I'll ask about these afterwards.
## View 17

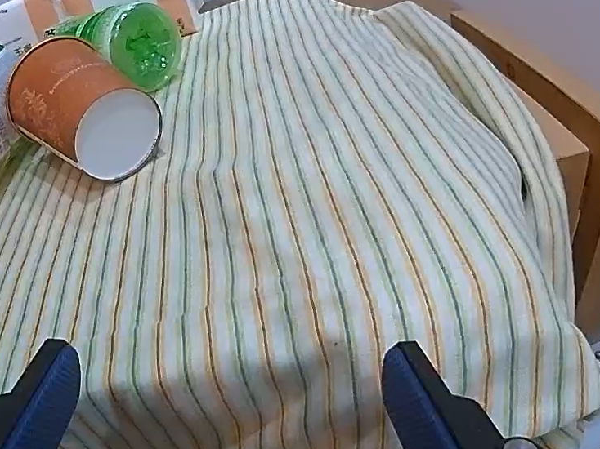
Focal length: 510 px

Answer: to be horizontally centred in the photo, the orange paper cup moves right.
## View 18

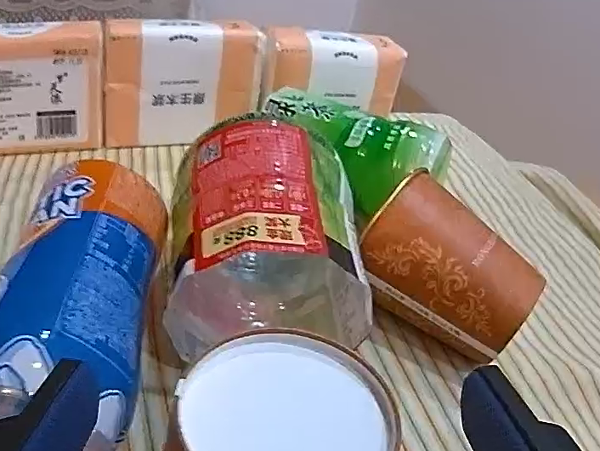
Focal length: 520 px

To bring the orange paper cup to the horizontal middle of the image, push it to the left.
